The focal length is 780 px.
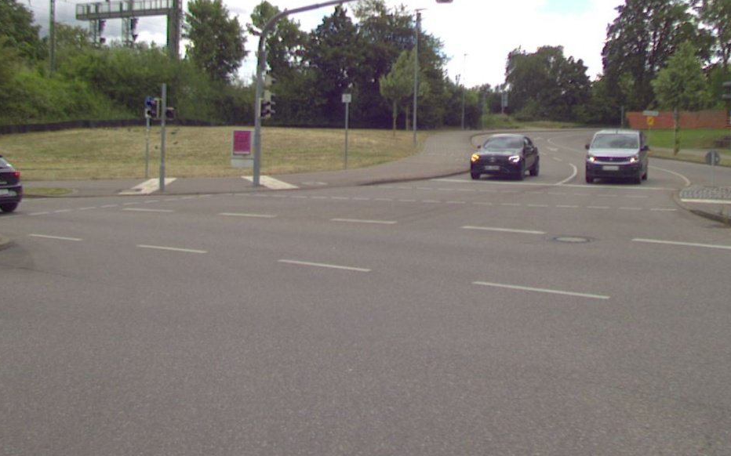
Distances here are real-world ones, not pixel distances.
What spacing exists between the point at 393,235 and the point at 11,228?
8.28 metres

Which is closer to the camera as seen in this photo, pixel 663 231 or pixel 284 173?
pixel 663 231

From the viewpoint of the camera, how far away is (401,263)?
1030cm

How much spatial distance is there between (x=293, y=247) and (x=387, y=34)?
65.6 meters

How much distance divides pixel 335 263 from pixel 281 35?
195 ft

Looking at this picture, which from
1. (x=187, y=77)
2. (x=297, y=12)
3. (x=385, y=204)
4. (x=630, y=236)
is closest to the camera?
(x=630, y=236)

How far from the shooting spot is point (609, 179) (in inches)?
1020

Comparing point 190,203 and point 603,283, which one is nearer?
point 603,283

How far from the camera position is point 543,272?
930cm

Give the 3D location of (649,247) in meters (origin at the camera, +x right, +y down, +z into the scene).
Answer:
(3.97, 0.25, 11.16)

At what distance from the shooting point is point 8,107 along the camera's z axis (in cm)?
4364

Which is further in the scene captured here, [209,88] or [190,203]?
[209,88]

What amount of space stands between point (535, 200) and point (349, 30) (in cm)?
5473

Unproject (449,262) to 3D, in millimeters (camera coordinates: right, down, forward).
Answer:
(1074, 433, 10293)

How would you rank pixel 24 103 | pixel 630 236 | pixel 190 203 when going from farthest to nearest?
pixel 24 103 → pixel 190 203 → pixel 630 236

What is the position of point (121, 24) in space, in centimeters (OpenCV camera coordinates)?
(-2343, -1889, 7300)

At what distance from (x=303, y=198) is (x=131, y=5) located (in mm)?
56295

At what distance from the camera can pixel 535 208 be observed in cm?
1758

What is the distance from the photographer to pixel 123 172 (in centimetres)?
2996

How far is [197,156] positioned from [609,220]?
990 inches

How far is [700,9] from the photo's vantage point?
69773 mm

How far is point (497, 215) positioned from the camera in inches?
633

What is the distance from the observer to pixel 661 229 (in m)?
13.5
